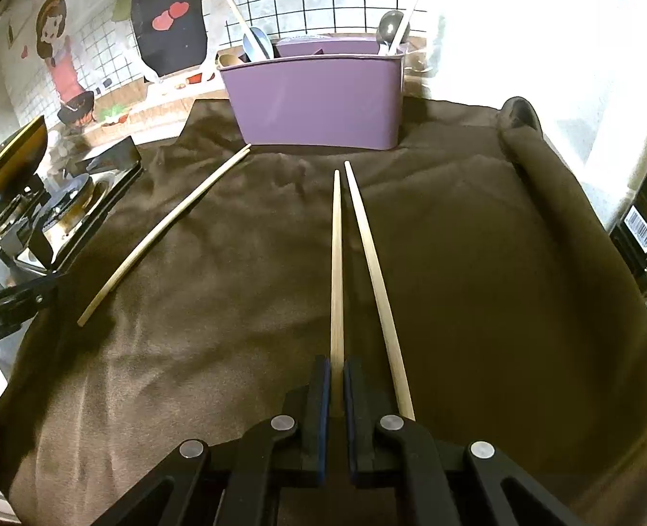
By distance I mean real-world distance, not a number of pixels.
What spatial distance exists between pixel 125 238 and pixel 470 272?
11.49 inches

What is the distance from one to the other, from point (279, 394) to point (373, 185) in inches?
6.98

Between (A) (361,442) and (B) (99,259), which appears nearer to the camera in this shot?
(A) (361,442)

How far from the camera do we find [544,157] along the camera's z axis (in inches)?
7.68

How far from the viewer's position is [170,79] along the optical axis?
40.5cm

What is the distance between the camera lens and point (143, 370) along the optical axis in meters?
0.152

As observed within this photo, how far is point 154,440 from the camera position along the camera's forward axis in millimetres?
122

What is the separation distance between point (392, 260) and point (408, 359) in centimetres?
6.7

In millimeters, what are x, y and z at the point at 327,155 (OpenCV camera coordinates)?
(3, -104, 274)

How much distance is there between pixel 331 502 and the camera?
0.325 ft

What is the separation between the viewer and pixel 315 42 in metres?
0.268

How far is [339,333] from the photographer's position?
0.476 feet

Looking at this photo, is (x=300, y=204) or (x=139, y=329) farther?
(x=300, y=204)

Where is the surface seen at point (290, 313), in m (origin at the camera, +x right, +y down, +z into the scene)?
(-0.020, 0.029, 0.170)

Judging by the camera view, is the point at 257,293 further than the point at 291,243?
No

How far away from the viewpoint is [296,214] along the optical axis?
22.7 centimetres

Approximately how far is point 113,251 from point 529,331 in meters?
0.335

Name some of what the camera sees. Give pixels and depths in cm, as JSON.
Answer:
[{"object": "brown cloth", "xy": [483, 299], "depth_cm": 15.9}, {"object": "purple utensil holder", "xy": [320, 102], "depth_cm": 25.8}]
